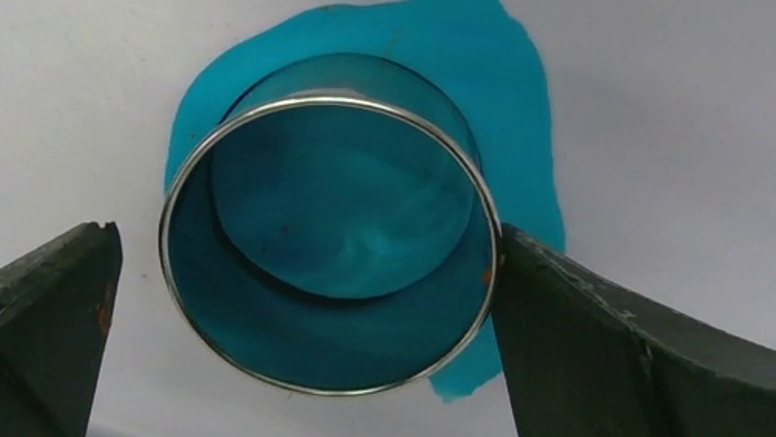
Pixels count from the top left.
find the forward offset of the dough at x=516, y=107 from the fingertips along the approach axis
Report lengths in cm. 3.0
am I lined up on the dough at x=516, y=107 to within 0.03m No.
